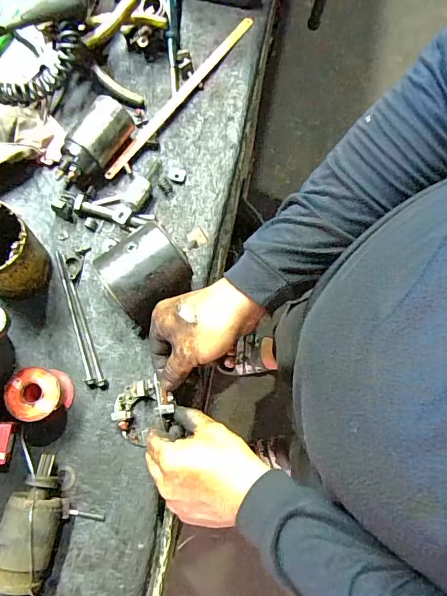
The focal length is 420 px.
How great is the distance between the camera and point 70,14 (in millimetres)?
460

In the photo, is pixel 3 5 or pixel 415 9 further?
pixel 415 9

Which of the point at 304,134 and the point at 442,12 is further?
the point at 442,12

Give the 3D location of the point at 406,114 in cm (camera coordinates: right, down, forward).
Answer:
(13.7, -13.8, 32.0)

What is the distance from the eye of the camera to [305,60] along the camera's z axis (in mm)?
1451

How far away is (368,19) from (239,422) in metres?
1.460

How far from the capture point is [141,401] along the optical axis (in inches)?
18.29

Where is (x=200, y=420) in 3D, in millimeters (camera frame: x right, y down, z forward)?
(-23, 124, 420)

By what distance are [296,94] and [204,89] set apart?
103.2 cm

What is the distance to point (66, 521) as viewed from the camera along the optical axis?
0.425 metres

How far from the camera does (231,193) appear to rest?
561 millimetres

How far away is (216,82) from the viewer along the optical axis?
0.557 meters

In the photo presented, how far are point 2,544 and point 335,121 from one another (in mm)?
1563

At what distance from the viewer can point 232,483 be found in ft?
1.219

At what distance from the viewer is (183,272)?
44.1cm

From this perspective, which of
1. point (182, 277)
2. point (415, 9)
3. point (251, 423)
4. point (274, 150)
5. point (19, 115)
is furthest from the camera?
point (415, 9)

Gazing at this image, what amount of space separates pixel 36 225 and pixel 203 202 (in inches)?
7.99

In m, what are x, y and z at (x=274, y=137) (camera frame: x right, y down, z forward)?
(0.162, -0.523, 1.362)

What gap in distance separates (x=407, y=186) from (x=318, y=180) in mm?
70

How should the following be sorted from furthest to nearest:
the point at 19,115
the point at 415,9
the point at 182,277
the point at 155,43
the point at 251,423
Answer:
the point at 415,9
the point at 251,423
the point at 155,43
the point at 19,115
the point at 182,277

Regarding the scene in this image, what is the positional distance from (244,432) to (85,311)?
2.516 ft

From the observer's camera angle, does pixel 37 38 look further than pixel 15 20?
Yes

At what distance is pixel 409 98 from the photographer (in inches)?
12.54
